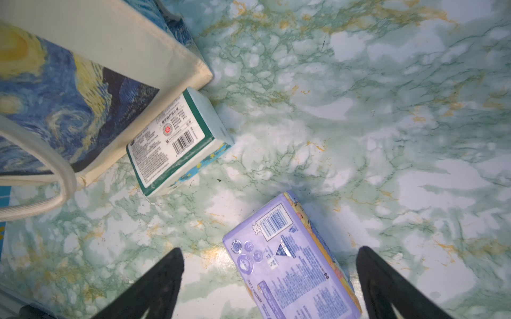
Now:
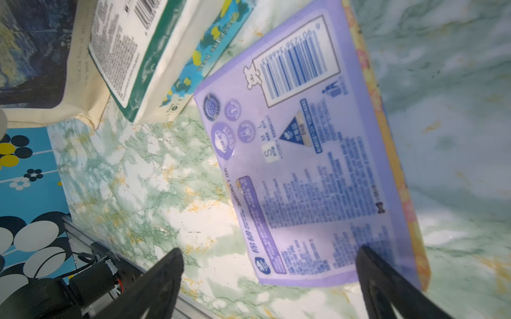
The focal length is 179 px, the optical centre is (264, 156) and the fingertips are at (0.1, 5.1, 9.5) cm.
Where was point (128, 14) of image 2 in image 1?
[167, 144]
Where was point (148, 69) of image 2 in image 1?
[171, 171]
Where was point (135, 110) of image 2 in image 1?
[152, 189]
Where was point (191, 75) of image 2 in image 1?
[192, 172]
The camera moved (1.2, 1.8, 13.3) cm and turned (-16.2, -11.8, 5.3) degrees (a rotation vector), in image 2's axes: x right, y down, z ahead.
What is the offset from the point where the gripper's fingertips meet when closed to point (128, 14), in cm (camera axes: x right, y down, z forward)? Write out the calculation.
In image 1: (167, 144)
Lens distortion: small, but non-square pixels can throw off triangulation
Estimated depth: about 13.2 cm
Right of the camera: about -10.2 cm
Down from the camera: about -9.8 cm
Offset = (right, down, depth) - fingertips = (-10.2, -9.8, 13.2) - (0.1, 5.1, 9.5) = (-10.3, -14.9, 3.7) cm
Would the fingertips close on that exact spot? no
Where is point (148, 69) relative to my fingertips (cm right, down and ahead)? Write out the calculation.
In image 1: (171, 171)
Lens distortion: small
With the camera's turn undone = (171, 171) rotated by (16.2, 11.8, -5.3) degrees = (213, 127)
Disparity in x = 213 - 148 = 65 px
Pixels from centre = 213 - 264 = -51 px
Depth = (focal length * move right - pixels from centre * move ahead) / disparity = (179 * 1.2 - (-51) * 13.3) / 65 = (214.8 - (-678.3)) / 65 = 893.1 / 65 = 13.7 cm
Right of the camera: about -9.0 cm
Down from the camera: about -6.2 cm
Offset = (right, down, depth) - fingertips = (-9.0, -6.2, 13.7) - (0.1, 5.1, 9.5) = (-9.1, -11.3, 4.2) cm
Would the fingertips close on that exact spot? no
